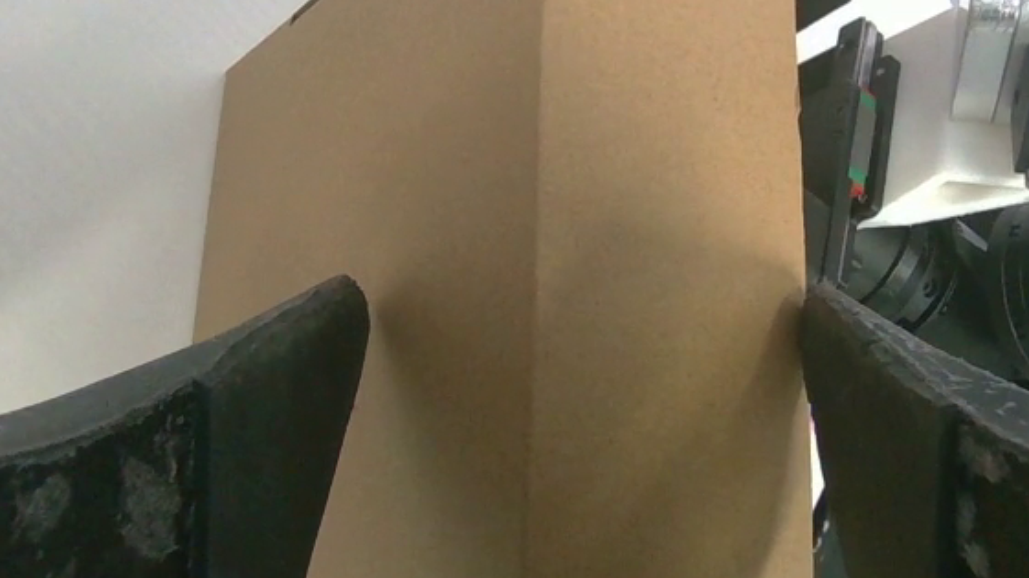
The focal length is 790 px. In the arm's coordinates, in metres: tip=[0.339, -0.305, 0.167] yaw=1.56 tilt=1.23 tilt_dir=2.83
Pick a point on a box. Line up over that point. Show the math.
Box: pixel (512, 149)
Going straight down, the gripper lands at: (577, 292)
Error right in the picture: about -0.026 m
Error up in the picture: about 0.019 m
Picture right, in the arm's axes = (cos(yaw), sin(yaw)) = (cos(1.56), sin(1.56)) = (0.011, 1.000)
Picture up, in the arm's axes = (-sin(yaw), cos(yaw)) = (-1.000, 0.011)
Move = error right * picture right + error up * picture up = -0.026 * (0.011, 1.000) + 0.019 * (-1.000, 0.011) = (-0.019, -0.026) m
Target = tip + move = (0.339, -0.305) + (-0.019, -0.026) = (0.320, -0.331) m
Distance to move = sqrt((-0.019)^2 + (-0.026)^2) = 0.032 m
Lined up to begin with (within 0.02 m)? 0.032 >= 0.02, so no
